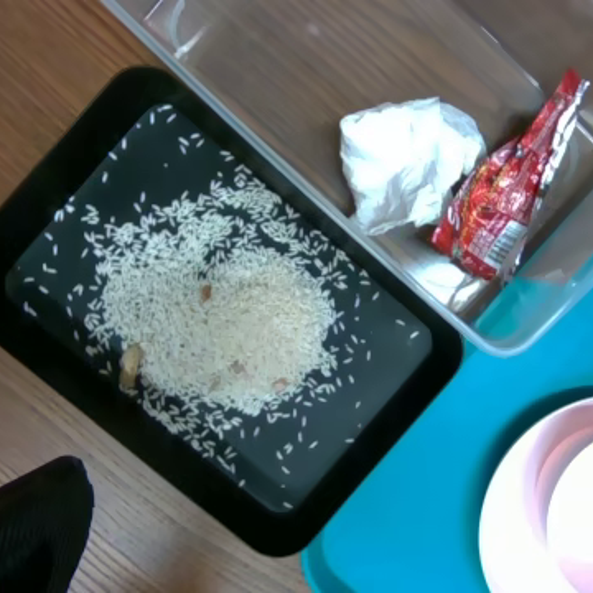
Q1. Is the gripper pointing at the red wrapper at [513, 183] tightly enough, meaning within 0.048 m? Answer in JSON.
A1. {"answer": false}

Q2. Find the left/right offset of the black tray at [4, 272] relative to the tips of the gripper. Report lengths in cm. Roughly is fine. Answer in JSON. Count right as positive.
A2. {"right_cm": -22}

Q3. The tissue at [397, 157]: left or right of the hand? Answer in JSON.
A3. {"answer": "right"}

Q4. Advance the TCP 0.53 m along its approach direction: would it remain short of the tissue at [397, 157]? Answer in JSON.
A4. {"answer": false}

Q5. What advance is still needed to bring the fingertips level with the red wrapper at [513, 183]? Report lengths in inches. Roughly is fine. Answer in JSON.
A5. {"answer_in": 10}

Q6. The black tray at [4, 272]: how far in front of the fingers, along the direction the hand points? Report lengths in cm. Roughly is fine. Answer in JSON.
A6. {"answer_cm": 24}

